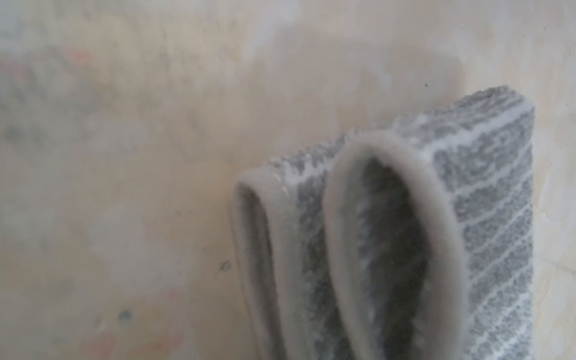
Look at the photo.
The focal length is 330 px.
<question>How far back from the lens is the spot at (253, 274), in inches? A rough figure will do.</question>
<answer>3in.</answer>
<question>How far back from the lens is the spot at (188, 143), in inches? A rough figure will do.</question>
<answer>3in.</answer>
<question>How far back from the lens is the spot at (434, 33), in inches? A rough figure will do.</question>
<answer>5in.</answer>
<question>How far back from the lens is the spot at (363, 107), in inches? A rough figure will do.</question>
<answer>4in.</answer>
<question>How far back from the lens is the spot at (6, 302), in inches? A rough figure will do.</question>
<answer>2in.</answer>
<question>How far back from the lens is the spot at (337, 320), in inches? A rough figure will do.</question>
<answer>3in.</answer>
